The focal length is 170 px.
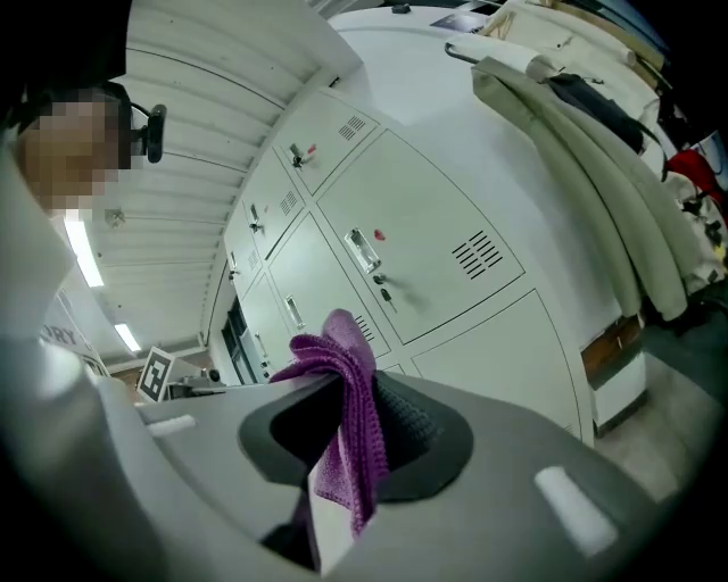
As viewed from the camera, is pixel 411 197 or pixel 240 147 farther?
pixel 240 147

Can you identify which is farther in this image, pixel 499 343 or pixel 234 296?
pixel 234 296

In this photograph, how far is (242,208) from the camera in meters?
0.683

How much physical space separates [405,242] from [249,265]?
0.643 meters

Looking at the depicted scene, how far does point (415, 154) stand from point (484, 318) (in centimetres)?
35.2

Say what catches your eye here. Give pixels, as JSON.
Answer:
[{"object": "cloth", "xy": [362, 426]}]

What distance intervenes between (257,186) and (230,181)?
1.413 meters

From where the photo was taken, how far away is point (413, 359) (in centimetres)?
33.2

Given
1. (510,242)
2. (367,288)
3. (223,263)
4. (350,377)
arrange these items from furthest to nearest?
(223,263) > (367,288) > (510,242) > (350,377)

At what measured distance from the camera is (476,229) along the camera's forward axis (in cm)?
26.0

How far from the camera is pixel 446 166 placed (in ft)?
0.892

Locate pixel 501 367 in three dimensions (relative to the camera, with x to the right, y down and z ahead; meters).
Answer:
(0.255, 0.145, 0.246)

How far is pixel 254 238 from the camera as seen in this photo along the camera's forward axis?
61.7 centimetres

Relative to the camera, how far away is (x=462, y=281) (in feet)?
0.917

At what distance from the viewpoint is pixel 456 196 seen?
271 mm

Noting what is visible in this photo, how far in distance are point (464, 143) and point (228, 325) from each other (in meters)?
4.608

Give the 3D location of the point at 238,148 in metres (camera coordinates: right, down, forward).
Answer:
(-1.169, -1.335, 1.151)

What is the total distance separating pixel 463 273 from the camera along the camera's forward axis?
10.92 inches
